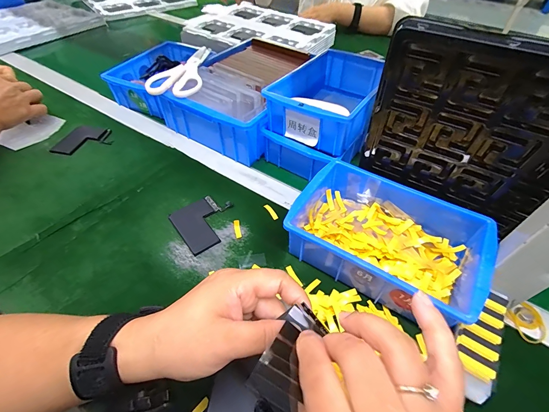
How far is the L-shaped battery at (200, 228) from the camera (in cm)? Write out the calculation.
Opposite edges: (180, 235), (233, 205)
True size ≈ 8.3 cm
Apparent size = √((233 − 180)² + (235 − 205)²) = 61 px
Focal length ≈ 290 px
Depth = focal length × true size / apparent size = 290 × 8.3 / 61 = 39.5 cm
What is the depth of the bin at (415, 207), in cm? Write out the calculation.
Opposite edges: (290, 207), (491, 285)
True size ≈ 25.3 cm
Apparent size = √((491 − 290)² + (285 − 207)²) = 216 px
Depth = focal length × true size / apparent size = 290 × 25.3 / 216 = 34.0 cm
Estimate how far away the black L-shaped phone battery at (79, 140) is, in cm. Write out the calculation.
Opposite edges: (51, 152), (109, 129)
True size ≈ 10.7 cm
Apparent size = √((109 − 51)² + (152 − 129)²) = 62 px
Depth = focal length × true size / apparent size = 290 × 10.7 / 62 = 50.0 cm
